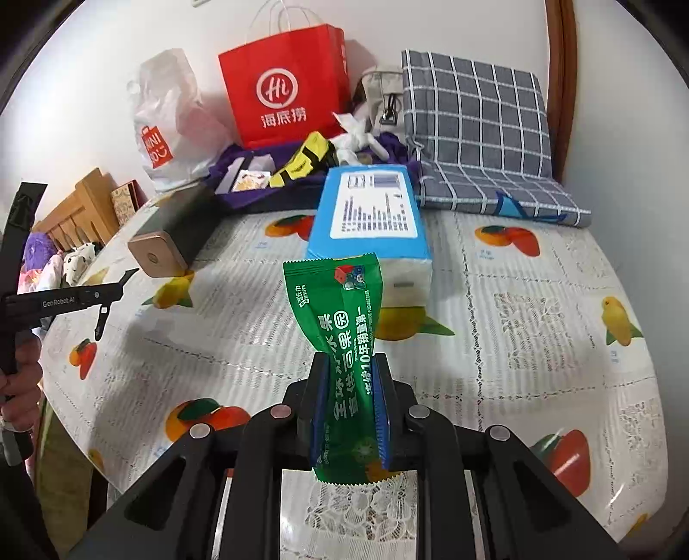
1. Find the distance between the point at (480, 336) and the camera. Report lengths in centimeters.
roughly 18.8 centimeters
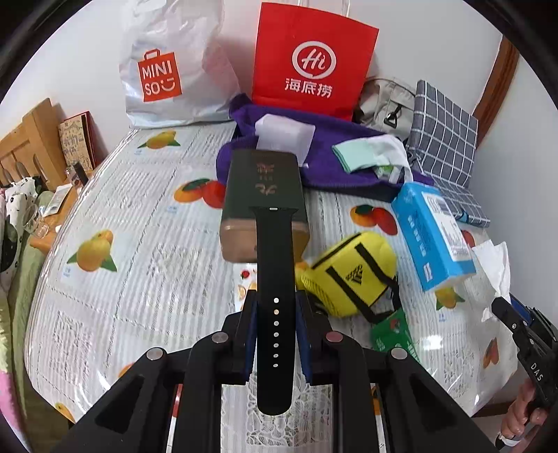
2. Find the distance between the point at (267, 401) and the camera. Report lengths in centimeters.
roughly 9.9 centimeters
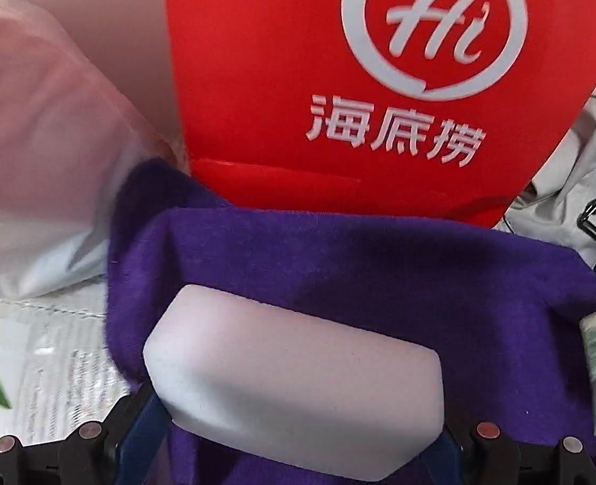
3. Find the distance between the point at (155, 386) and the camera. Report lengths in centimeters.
roughly 8.2 centimeters
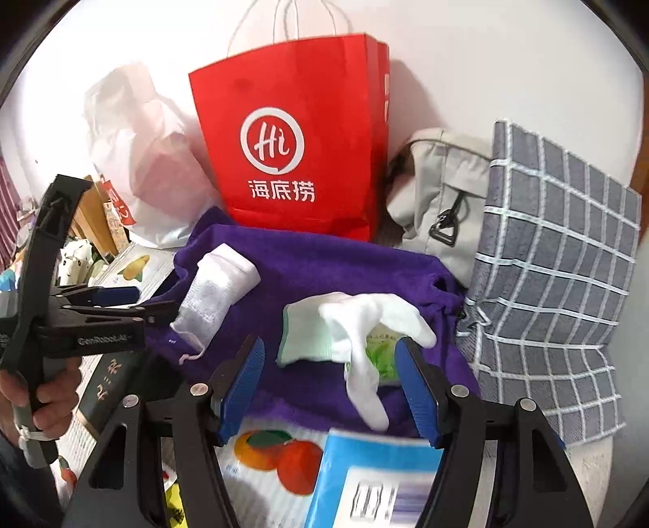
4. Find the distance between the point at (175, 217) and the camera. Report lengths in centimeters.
roughly 32.8 centimeters
